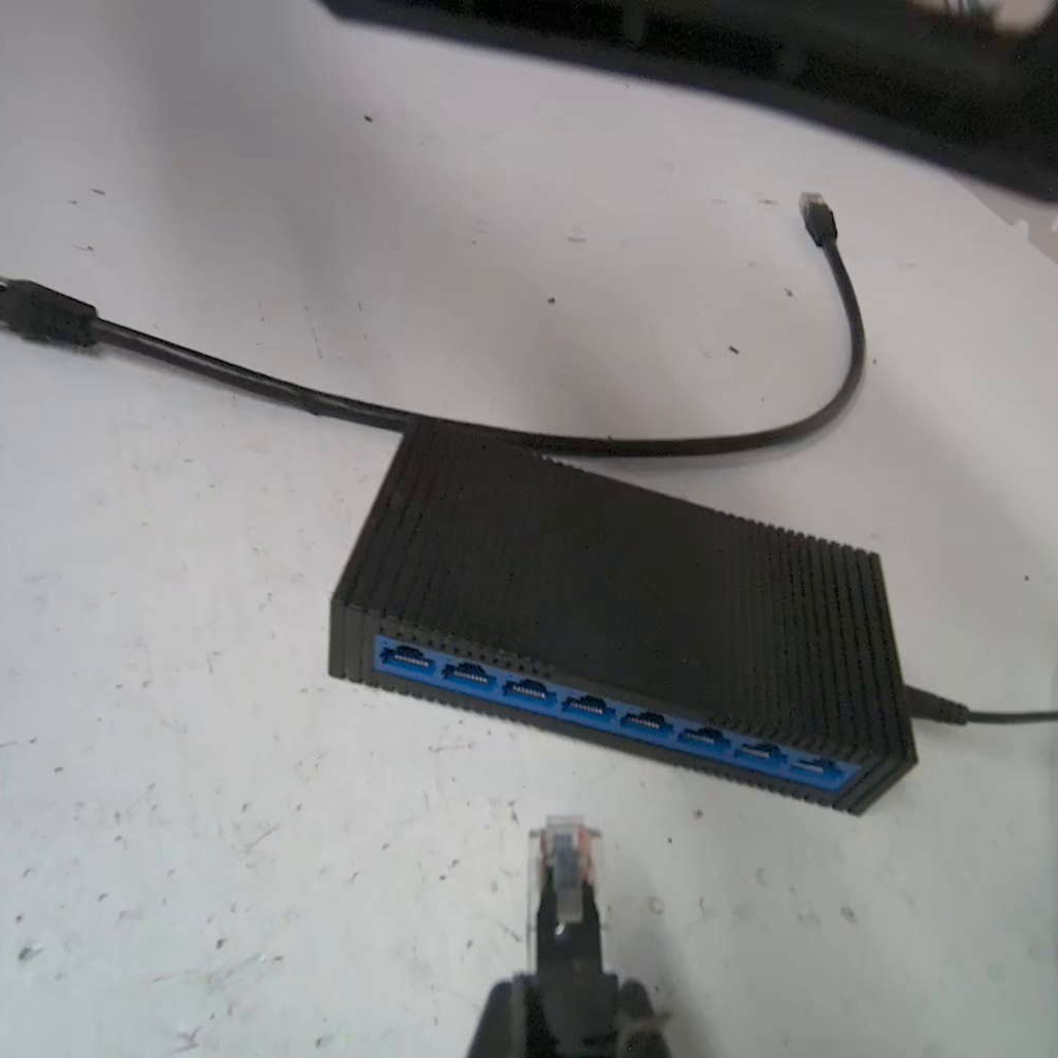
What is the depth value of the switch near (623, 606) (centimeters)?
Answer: 17.1 centimeters
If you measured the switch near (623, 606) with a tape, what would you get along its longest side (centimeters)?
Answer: 13.8 centimeters
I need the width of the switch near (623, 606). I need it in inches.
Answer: 2.7 inches
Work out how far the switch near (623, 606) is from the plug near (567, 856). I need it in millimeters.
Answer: 81 millimeters
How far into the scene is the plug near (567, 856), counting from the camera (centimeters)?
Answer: 9.9 centimeters
